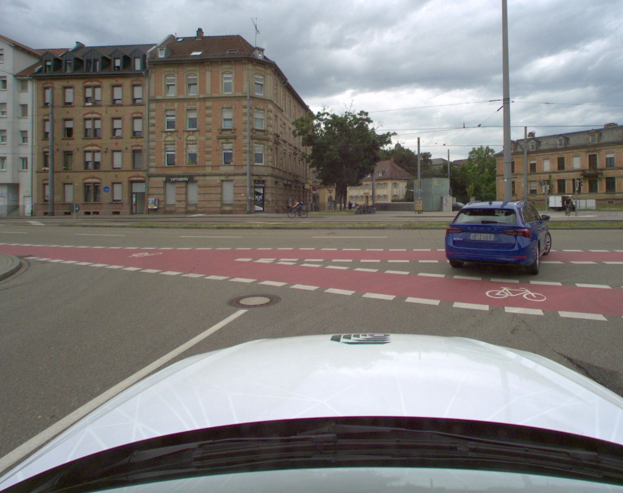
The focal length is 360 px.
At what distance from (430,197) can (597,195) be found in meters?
38.2

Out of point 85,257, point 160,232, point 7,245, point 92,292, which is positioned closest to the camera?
point 92,292

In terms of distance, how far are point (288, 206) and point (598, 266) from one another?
3927 cm

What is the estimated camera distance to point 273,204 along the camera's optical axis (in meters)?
38.5

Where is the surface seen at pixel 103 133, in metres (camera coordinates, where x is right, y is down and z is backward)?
(-20.97, -11.61, -38.64)

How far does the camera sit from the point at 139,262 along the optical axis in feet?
33.0

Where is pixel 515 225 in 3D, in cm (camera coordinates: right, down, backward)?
(368, -35, -614)

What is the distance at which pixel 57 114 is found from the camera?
3936 centimetres

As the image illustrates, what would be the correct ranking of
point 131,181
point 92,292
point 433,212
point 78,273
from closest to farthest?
point 92,292 < point 78,273 < point 433,212 < point 131,181

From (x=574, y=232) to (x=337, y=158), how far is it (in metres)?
23.6

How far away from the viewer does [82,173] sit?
39554 mm

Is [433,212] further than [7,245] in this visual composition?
Yes

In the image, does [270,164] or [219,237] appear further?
[270,164]

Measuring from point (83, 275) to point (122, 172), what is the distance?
34106mm

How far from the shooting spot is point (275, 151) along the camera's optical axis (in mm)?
39587

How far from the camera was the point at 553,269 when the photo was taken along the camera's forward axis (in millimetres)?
7135

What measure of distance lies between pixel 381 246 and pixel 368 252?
122cm

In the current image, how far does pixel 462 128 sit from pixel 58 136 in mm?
40303

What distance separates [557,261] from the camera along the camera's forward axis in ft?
26.1

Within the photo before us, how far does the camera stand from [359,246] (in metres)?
11.5

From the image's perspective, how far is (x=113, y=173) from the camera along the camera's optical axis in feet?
128

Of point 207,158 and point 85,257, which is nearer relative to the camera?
point 85,257

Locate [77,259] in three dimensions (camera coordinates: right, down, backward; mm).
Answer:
(-6483, 274, -11241)
